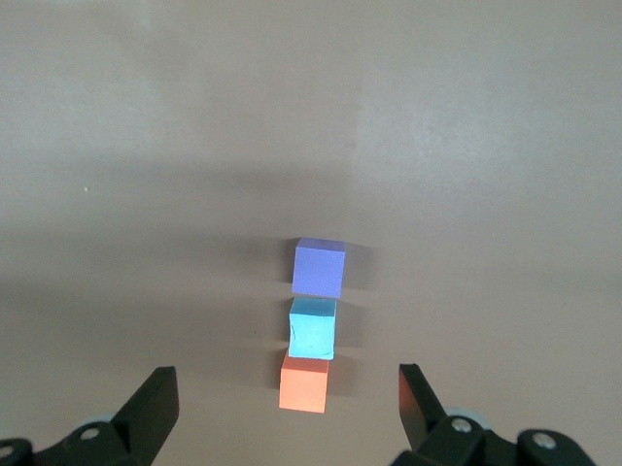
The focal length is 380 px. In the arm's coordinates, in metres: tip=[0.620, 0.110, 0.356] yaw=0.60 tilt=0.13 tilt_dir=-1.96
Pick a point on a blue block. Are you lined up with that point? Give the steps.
Blue block: pixel (321, 257)
Spot straight below the gripper: (332, 229)
Offset right in the picture ≈ -0.011 m
Offset up in the picture ≈ -0.024 m
Picture right, in the arm's axes = (cos(yaw), sin(yaw)) = (cos(0.60), sin(0.60)) = (0.825, 0.565)
Picture up, in the arm's axes = (-sin(yaw), cos(yaw)) = (-0.565, 0.825)
Move = offset right · picture right + offset up · picture up = -0.011 · (0.825, 0.565) + (-0.024) · (-0.565, 0.825) = (0.004, -0.026) m
Target = tip + move = (0.620, 0.110) + (0.004, -0.026) = (0.624, 0.084) m
Distance to move = √(0.004² + (-0.026)²) = 0.026 m
Lined up (within 0.02 m)? 0.026 ≥ 0.02, so no
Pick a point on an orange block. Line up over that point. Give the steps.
Orange block: pixel (303, 376)
Spot straight below the gripper: (332, 229)
Offset right in the picture ≈ -0.036 m
Offset up in the picture ≈ -0.187 m
Picture right, in the arm's axes = (cos(yaw), sin(yaw)) = (cos(0.60), sin(0.60)) = (0.825, 0.565)
Picture up, in the arm's axes = (-sin(yaw), cos(yaw)) = (-0.565, 0.825)
Move = offset right · picture right + offset up · picture up = -0.036 · (0.825, 0.565) + (-0.187) · (-0.565, 0.825) = (0.076, -0.175) m
Target = tip + move = (0.620, 0.110) + (0.076, -0.175) = (0.696, -0.065) m
Distance to move = √(0.076² + (-0.175)²) = 0.191 m
Lined up to begin with (within 0.02 m)? 0.191 ≥ 0.02, so no
